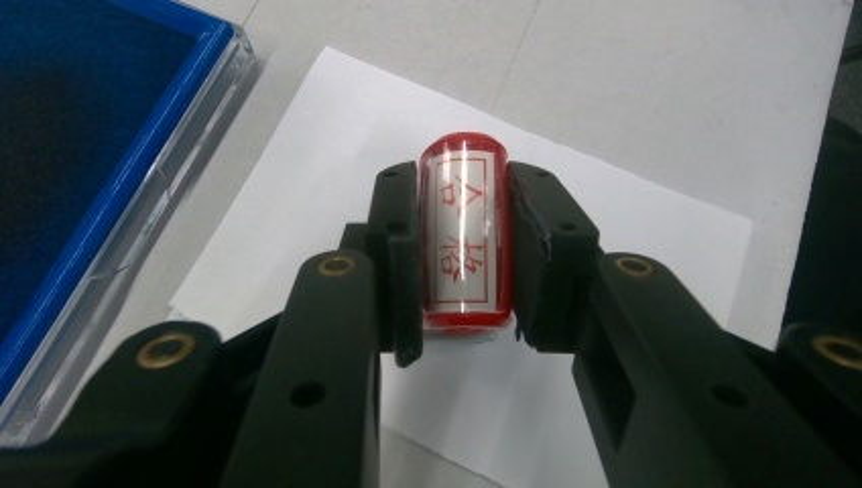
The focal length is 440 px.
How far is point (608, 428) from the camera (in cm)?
7.4
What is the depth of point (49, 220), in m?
0.121
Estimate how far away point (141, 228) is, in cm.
13.1
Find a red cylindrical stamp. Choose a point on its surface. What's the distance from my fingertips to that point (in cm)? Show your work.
Where the fingertips would meet: pixel (450, 225), depth ≈ 10.8 cm
Red cylindrical stamp: pixel (464, 234), depth ≈ 10.1 cm
Ahead = object depth − fingertip depth = 10.1 − 10.8 = -0.7 cm
Right of the fingertips ≈ 0.3 cm
Down from the fingertips ≈ 0.2 cm
Distance = √(ahead² + right² + down²) = √((-0.7)² + 0.3² + 0.2²) = 0.8 cm
